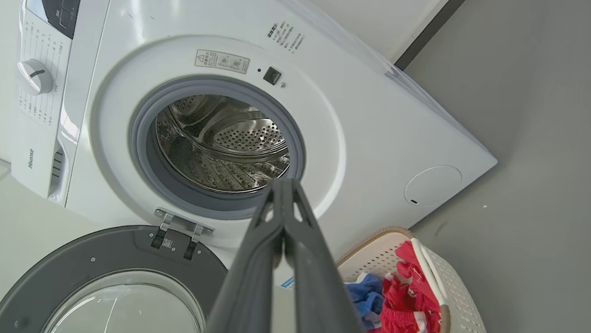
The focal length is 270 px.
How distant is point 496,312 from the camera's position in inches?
18.37

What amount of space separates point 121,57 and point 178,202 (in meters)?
0.33

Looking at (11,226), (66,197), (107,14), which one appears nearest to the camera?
(107,14)

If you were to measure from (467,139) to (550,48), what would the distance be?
312mm

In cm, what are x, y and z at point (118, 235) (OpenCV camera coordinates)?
(-37.0, 14.4, 54.5)

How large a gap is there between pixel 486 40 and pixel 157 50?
82.2 cm

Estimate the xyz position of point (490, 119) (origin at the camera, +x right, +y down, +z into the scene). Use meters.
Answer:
(0.444, -0.108, 0.647)

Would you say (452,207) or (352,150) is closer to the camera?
(352,150)

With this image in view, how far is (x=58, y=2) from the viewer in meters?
0.36

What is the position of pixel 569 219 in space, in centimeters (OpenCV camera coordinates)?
(43.4, 8.3, 44.0)

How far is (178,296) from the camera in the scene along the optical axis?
21.94 inches

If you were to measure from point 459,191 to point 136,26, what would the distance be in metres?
0.66

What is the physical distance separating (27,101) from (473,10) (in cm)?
114.5

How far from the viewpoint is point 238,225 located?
0.66m

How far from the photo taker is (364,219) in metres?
0.63

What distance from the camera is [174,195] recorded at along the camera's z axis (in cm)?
59.8

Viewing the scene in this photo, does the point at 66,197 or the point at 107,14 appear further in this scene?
the point at 66,197

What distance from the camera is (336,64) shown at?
0.42 metres

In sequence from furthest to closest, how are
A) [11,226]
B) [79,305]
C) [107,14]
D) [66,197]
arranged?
[11,226]
[66,197]
[79,305]
[107,14]

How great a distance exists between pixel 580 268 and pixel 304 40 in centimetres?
52.3

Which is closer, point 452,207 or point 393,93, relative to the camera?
point 393,93

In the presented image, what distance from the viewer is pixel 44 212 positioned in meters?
1.06

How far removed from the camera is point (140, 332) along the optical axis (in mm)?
504
